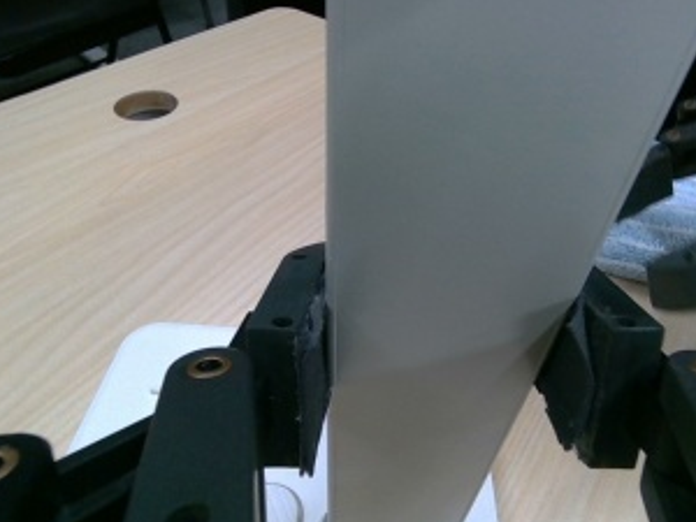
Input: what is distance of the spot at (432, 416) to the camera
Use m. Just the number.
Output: 0.099
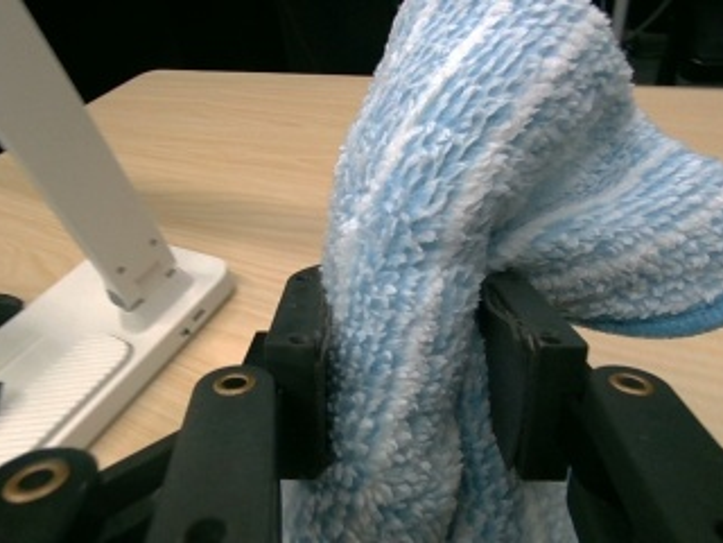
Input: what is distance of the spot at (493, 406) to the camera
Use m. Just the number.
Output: 0.086
